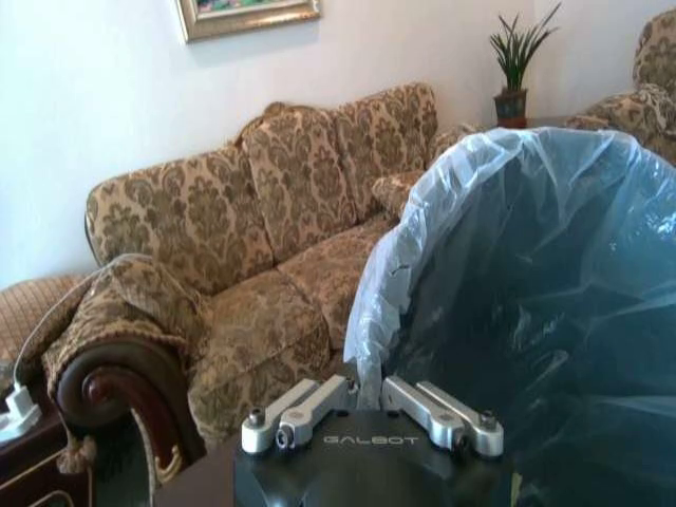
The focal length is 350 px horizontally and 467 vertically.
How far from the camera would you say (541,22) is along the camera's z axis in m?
2.852

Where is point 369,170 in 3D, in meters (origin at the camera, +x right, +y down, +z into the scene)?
(0.151, -0.384, 2.009)

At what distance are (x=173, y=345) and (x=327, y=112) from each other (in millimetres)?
1268

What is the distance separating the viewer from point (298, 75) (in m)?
2.070

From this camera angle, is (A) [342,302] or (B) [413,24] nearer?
(A) [342,302]

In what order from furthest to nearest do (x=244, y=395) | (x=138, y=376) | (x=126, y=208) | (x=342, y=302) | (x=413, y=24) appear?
(x=413, y=24) → (x=126, y=208) → (x=342, y=302) → (x=244, y=395) → (x=138, y=376)

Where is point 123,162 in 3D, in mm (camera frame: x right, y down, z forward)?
(-1097, -359, 1698)

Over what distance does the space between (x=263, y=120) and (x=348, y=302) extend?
0.985 meters

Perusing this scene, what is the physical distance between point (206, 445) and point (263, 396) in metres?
0.224

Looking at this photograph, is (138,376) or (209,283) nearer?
(138,376)

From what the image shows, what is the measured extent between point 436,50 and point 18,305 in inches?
103.50

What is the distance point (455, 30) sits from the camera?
260.6 centimetres

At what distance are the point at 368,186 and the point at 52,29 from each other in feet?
5.178

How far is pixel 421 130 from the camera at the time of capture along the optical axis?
217.3 cm

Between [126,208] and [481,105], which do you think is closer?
[126,208]

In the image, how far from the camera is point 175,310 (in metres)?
1.218

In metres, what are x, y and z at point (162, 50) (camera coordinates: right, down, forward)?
(-0.913, -0.786, 1.717)

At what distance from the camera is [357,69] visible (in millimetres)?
2244

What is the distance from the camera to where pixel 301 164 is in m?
1.843

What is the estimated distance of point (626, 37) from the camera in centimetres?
240.0

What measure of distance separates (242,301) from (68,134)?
1.018 m

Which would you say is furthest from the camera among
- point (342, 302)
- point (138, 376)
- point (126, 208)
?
point (126, 208)

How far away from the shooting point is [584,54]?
8.647 feet
